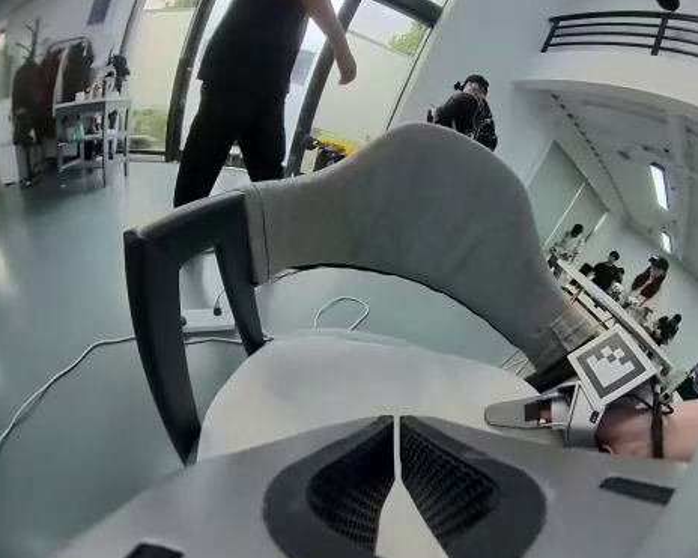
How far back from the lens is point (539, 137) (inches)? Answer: 94.2 in, roughly.
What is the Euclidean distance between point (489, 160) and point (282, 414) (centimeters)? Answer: Somewhere around 47.8 cm.
